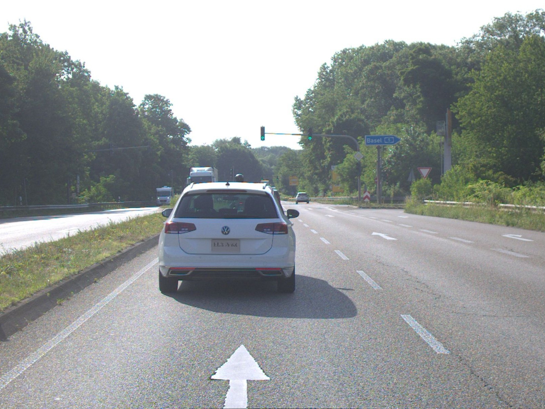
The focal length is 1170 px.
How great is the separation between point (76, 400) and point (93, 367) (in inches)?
61.4

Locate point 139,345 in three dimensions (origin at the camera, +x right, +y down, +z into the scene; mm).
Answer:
(-1221, 1286, 10693)

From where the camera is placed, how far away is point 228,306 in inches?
547

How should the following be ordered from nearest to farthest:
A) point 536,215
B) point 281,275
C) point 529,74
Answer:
point 281,275
point 536,215
point 529,74

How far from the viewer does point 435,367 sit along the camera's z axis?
952 cm

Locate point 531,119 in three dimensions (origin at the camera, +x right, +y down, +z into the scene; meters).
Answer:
(16.30, -5.30, 73.41)

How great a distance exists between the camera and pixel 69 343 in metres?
10.9

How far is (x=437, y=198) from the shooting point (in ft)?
231

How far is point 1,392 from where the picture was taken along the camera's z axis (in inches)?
330

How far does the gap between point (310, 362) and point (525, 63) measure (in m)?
70.2

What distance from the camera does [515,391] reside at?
28.1 ft

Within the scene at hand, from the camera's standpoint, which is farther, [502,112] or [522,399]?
[502,112]

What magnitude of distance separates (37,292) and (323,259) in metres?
9.20

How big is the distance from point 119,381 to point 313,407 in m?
1.67

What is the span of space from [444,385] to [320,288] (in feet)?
24.5

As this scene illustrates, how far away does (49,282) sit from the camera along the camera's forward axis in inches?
578

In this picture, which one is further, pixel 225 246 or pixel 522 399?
pixel 225 246

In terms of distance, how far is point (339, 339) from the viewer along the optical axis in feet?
36.9

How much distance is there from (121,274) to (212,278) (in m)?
4.50

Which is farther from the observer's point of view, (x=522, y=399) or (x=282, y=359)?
(x=282, y=359)

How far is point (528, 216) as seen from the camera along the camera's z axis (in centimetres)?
4248

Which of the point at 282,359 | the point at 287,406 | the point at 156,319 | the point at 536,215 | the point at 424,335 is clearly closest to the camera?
the point at 287,406

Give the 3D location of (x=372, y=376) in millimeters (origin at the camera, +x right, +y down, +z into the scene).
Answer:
(791, 1350, 9260)
